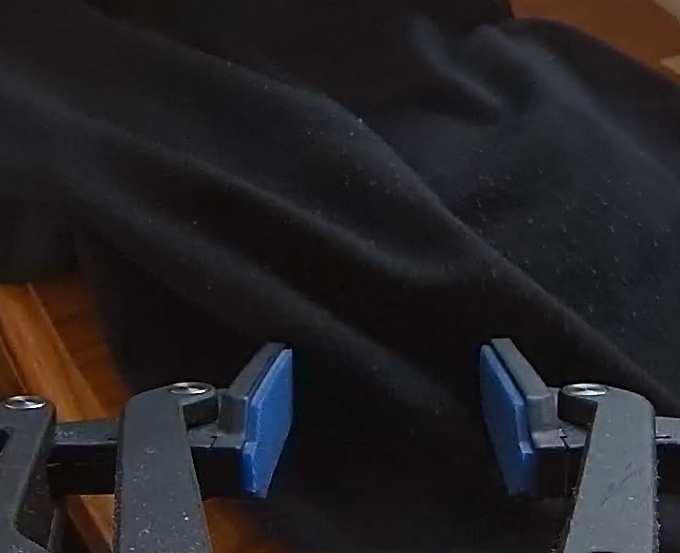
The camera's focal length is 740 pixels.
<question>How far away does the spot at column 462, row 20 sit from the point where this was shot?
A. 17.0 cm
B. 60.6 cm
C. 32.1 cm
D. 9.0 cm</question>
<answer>C</answer>
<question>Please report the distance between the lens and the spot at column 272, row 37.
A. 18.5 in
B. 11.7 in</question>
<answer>B</answer>
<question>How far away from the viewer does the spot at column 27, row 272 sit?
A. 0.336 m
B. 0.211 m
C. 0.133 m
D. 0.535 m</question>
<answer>B</answer>
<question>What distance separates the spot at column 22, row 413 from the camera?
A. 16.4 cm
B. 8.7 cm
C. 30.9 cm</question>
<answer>B</answer>
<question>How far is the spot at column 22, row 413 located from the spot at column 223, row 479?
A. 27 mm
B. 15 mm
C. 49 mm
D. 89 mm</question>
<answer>A</answer>
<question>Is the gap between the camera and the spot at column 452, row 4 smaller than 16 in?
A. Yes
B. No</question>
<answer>A</answer>
